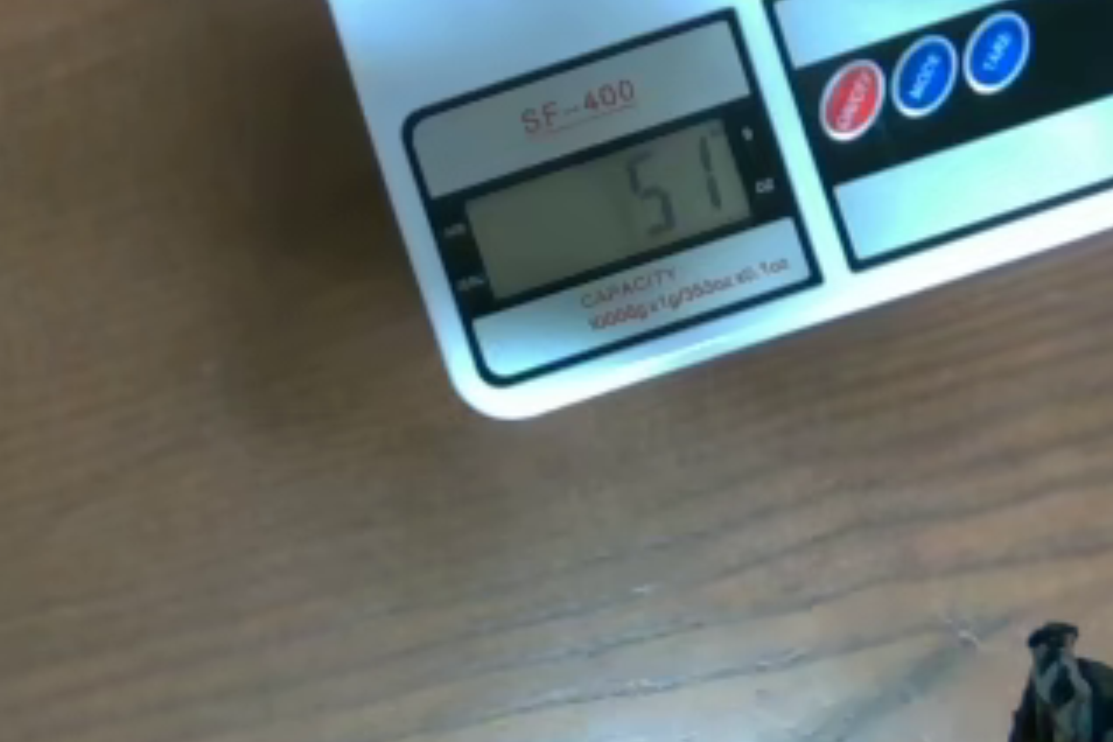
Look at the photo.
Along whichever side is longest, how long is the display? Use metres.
0.051
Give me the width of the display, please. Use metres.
0.020
